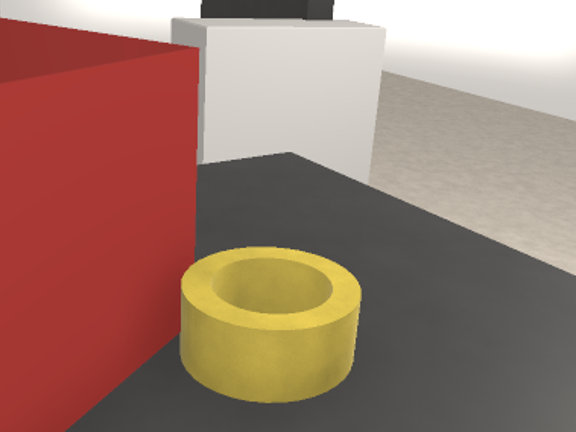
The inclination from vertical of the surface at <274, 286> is 0 degrees.
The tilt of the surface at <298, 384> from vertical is 0 degrees.
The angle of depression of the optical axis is 21 degrees.
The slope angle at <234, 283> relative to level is 90 degrees.
